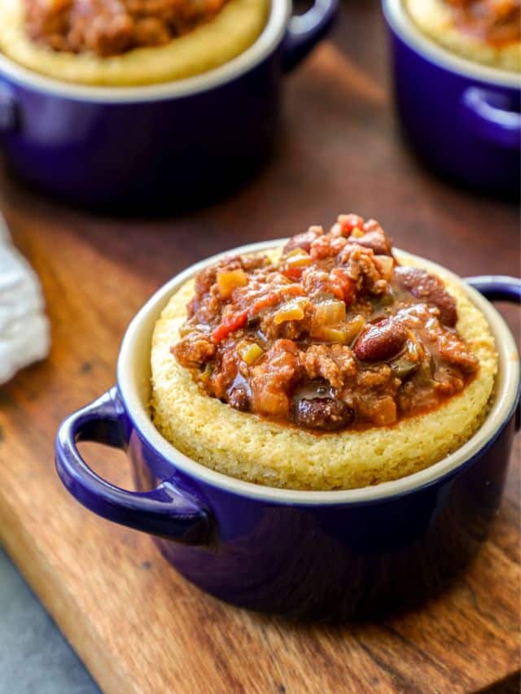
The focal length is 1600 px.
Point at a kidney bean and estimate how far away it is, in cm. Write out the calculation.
Pixel: (428, 291)
Endpoints: (398, 266), (457, 317)
Size in the image = √((457 - 398)² + (317 - 266)²) = 78 px
Real size ≈ 2.0 cm
Depth = focal length × real size / size in the image = 1600 × 2.0 / 78 = 41.0 cm
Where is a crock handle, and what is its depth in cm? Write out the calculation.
Pixel: (122, 502)
Endpoints: (63, 422), (207, 543)
Size in the image = √((207 - 63)² + (543 - 422)²) = 188 px
Real size ≈ 4.4 cm
Depth = focal length × real size / size in the image = 1600 × 4.4 / 188 = 37.4 cm
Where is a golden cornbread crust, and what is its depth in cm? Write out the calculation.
Pixel: (302, 447)
Endpoints: (153, 420), (485, 415)
Size in the image = √((485 - 153)² + (420 - 415)²) = 332 px
Real size ≈ 7.9 cm
Depth = focal length × real size / size in the image = 1600 × 7.9 / 332 = 38.1 cm
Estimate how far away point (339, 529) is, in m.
0.372
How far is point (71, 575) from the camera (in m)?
0.420
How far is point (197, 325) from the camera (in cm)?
40.2
